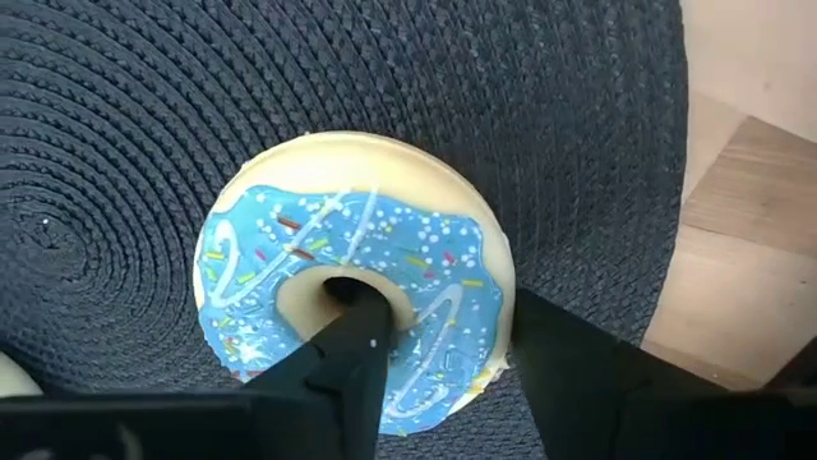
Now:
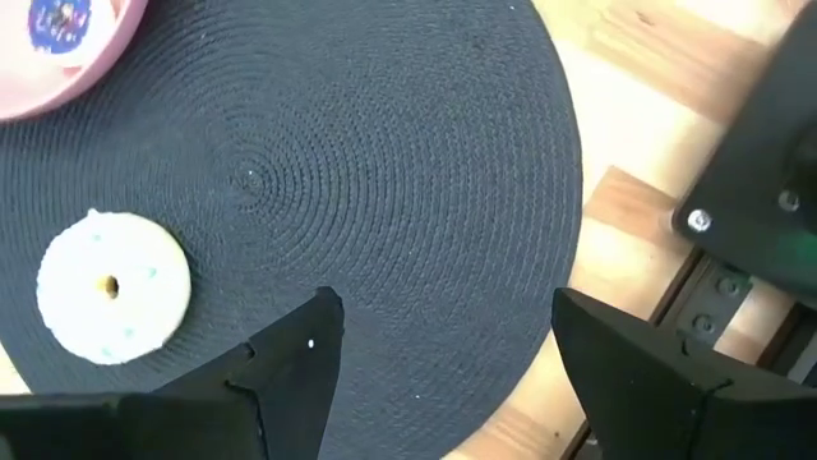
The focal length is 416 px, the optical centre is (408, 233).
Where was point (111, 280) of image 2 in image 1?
out of view
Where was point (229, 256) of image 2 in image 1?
[81, 348]
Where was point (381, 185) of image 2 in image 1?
hidden
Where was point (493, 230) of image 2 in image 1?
hidden
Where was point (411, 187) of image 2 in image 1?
hidden
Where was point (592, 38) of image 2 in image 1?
out of view
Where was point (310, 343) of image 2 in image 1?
on the gripper
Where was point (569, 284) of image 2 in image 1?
[645, 336]
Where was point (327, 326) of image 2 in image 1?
on the gripper
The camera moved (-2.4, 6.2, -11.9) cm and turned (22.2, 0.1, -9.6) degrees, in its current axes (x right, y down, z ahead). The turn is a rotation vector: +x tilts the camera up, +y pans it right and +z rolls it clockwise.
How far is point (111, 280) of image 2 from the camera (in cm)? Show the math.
Same point in image 1: out of view, so can't triangulate
Estimated depth ≈ 23.2 cm
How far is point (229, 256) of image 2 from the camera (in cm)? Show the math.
Same point in image 1: (81, 348)
Lens distortion: small
Without the rotation = (81, 348) rotated by (-22.2, -0.1, 9.6) degrees = (-12, 479)
Disparity in x = -12 - 229 = -241 px
Pixels from centre = -12 - 408 = -420 px
Depth = (focal length · move right - pixels from centre · move ahead) / disparity = (416 · (-2.4) - (-420) · (-11.9)) / (-241) = (-998.4 - 4998) / (-241) = -5996.4 / (-241) = 24.9 cm
